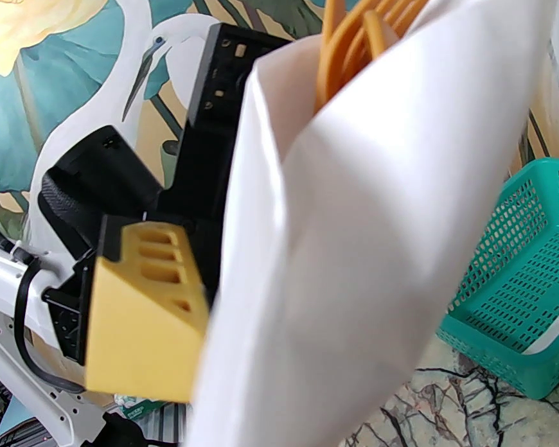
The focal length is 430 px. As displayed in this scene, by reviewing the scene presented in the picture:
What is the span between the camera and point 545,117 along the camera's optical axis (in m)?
0.576

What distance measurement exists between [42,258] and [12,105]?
0.466 metres

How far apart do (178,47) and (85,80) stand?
158mm

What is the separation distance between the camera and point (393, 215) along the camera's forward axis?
0.261 feet

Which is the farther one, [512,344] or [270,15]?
[270,15]

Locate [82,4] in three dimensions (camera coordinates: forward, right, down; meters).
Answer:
(0.582, -0.315, -0.368)

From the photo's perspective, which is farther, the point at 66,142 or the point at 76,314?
the point at 66,142

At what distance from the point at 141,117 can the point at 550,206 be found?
0.658 metres

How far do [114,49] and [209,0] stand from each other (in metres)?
0.171

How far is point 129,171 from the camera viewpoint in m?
0.225

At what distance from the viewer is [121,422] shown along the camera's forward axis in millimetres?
438

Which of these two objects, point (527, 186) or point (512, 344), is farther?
point (527, 186)

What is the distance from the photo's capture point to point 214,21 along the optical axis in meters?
0.635

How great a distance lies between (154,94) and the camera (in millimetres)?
645

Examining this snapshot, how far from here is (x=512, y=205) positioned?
0.554 meters

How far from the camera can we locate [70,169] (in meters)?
0.212

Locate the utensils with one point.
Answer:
(374, 26)

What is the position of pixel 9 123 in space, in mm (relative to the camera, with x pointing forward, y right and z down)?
(602, -446, -175)
